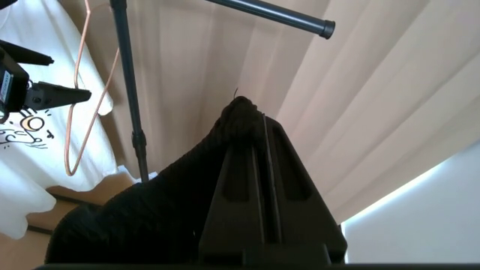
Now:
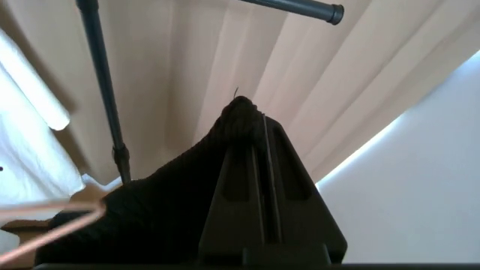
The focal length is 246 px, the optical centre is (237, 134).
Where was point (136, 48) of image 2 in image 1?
[176, 55]
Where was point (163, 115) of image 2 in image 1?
[194, 121]
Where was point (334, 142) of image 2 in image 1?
[364, 179]
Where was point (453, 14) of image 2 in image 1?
out of view
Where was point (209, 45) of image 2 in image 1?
[239, 59]
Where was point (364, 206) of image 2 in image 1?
[390, 258]
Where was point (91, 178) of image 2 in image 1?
[126, 170]
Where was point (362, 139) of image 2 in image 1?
[398, 182]
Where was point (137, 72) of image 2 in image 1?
[175, 77]
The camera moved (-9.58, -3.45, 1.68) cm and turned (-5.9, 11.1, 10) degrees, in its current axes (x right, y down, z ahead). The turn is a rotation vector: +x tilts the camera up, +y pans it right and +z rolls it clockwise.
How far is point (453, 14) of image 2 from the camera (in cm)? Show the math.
Match in image 1: out of view, so can't triangulate
Estimated depth ≈ 61.6 cm
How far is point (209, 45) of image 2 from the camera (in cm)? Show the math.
Match in image 1: (239, 59)
Lens distortion: small
Corrected for the turn = (239, 59) rotated by (5.9, -11.1, -10) degrees = (174, 33)
Parallax in x = 174 - 209 = -35 px
Pixels from centre = 174 - 237 = -63 px
Depth = (focal length · move right - pixels from centre · move ahead) / parallax = (246 · (-9.58) - (-63) · 1.68) / (-35) = (-2356.68 - (-105.84)) / (-35) = -2250.84 / (-35) = 64.3 cm
